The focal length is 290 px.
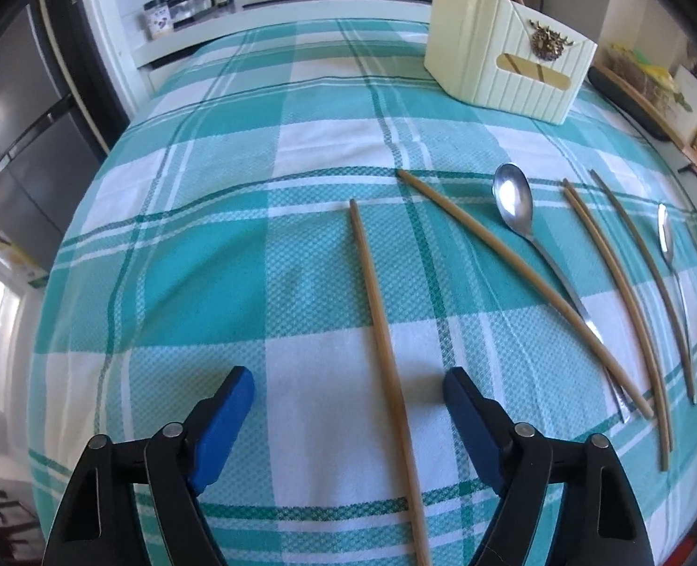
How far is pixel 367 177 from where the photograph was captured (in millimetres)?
166

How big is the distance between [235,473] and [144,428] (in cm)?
5.0

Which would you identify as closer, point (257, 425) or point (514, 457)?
point (514, 457)

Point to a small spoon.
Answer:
[665,233]

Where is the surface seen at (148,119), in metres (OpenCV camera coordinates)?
(-0.228, -0.190, 0.232)

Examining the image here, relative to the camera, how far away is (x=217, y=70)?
285 millimetres

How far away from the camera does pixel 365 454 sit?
9.9 cm

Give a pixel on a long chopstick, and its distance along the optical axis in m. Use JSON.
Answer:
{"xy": [377, 321], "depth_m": 0.123}

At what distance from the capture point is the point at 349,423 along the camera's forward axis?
0.345ft

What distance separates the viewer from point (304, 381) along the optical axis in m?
0.113

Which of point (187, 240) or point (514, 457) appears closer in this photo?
point (514, 457)

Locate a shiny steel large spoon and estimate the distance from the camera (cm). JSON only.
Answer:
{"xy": [512, 200], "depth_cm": 14.4}

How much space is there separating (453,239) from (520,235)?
0.156ft

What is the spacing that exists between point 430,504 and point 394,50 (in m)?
0.462

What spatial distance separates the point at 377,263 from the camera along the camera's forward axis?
0.139m

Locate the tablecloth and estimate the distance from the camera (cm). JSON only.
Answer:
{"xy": [218, 275], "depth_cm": 13.6}

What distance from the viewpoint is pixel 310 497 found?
0.296 feet

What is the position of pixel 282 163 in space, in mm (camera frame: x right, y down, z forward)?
(-43, -78, 174)

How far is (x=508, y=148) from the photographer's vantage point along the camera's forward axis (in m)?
0.193

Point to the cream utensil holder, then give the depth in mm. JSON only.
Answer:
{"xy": [512, 74], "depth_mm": 185}

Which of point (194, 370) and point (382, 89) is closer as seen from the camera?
point (194, 370)

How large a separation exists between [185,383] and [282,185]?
121mm
